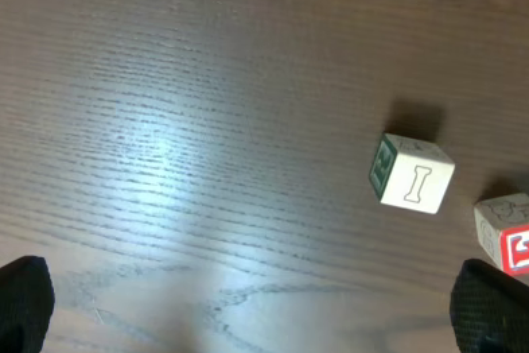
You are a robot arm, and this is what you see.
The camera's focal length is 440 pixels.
Input: Could you tell me how far to the left or right the red block at pixel <516, 235> is from the fingers?
[A] right by 14.2 cm
[B] left by 14.2 cm
Output: [A] right by 14.2 cm
Input: Please estimate how far the red block at pixel <516, 235> lies ahead of the gripper tips along its pointing axis.
[A] 11.0 cm
[B] 6.1 cm
Output: [A] 11.0 cm
